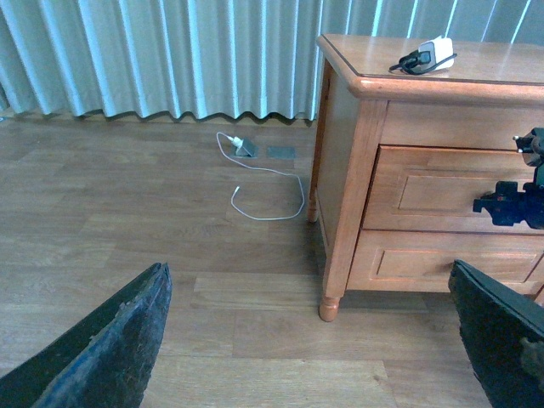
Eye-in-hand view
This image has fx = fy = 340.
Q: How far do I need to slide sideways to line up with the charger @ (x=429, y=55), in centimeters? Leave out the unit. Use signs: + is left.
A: -19.2
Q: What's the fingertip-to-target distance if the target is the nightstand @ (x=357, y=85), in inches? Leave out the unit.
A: 14.8
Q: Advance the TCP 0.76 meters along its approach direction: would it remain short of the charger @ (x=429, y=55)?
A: nope
